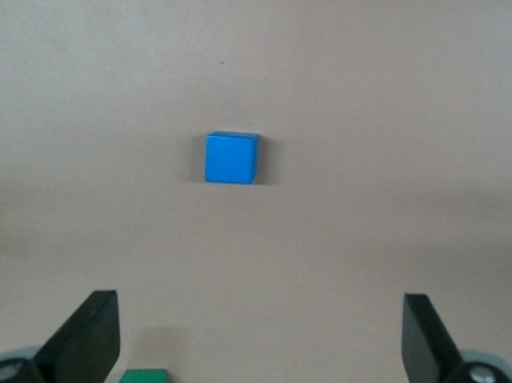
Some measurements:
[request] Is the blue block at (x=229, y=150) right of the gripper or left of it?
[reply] Left
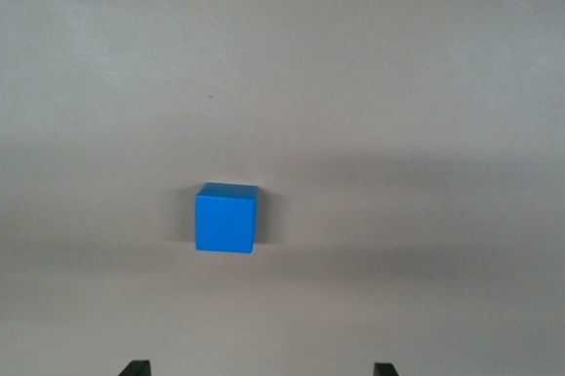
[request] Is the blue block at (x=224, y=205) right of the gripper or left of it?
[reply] Left
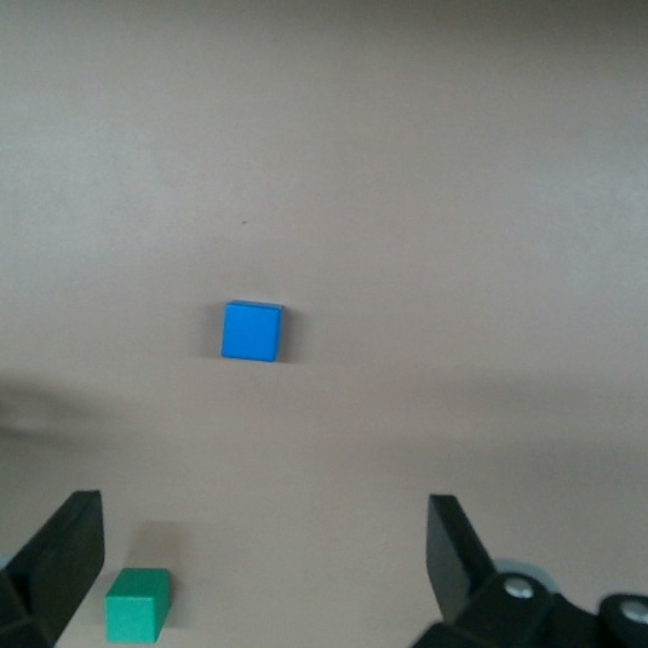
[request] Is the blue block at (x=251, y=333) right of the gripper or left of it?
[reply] Left
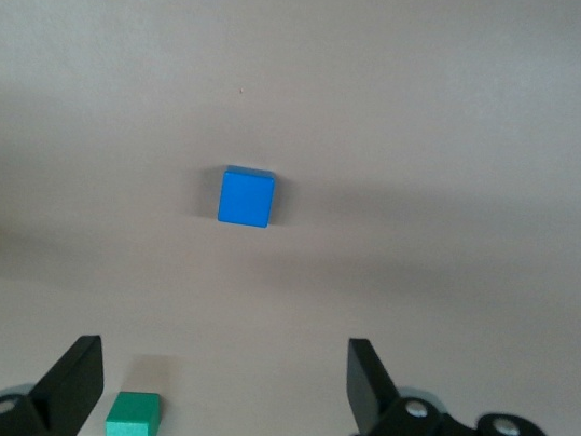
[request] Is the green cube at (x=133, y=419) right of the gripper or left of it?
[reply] Left
